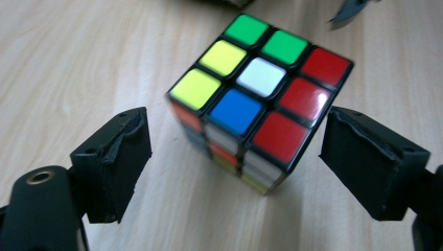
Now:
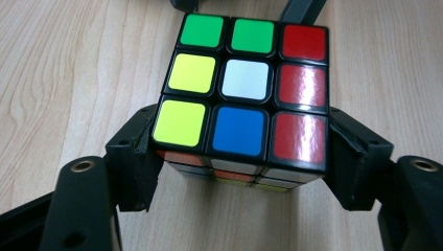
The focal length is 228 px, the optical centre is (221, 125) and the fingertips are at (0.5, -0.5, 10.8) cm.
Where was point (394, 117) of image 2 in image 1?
[420, 134]
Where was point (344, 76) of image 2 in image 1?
[370, 92]
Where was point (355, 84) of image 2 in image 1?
[382, 100]
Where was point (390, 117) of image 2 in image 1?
[416, 134]
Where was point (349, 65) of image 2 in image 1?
[376, 81]
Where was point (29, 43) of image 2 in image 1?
[78, 46]
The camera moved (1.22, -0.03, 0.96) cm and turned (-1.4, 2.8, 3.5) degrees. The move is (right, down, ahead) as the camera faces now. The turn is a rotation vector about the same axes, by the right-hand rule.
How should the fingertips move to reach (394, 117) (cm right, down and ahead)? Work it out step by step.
In image 1: (420, 134)
Lens distortion: small
Without the rotation = (420, 134) rotated by (1.4, -2.8, -3.5) degrees = (401, 117)
Shift in x = 401 - 394 = 7 px, too small to triangulate
Estimated depth ≈ 13.2 cm
Right of the camera = (x - centre x) * depth / focal length = (394 - 221) * 13.2 / 228 = 10.0 cm
Down from the camera = (y - centre y) * depth / focal length = (117 - 125) * 13.2 / 228 = -0.5 cm
Offset = (right, down, depth) - fingertips = (10.0, -0.5, 13.2) - (0.5, -0.5, 10.8) = (9.5, 0.0, 2.4) cm
Between the fingers? no
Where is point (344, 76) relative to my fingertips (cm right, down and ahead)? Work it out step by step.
In image 1: (370, 92)
Lens distortion: small
Without the rotation = (370, 92) rotated by (1.4, -2.8, -3.5) degrees = (353, 79)
Shift in x = 353 - 344 = 9 px, too small to triangulate
Estimated depth ≈ 14.4 cm
Right of the camera = (x - centre x) * depth / focal length = (344 - 221) * 14.4 / 228 = 7.8 cm
Down from the camera = (y - centre y) * depth / focal length = (76 - 125) * 14.4 / 228 = -3.1 cm
Offset = (right, down, depth) - fingertips = (7.8, -3.1, 14.4) - (0.5, -0.5, 10.8) = (7.3, -2.6, 3.6) cm
Between the fingers? no
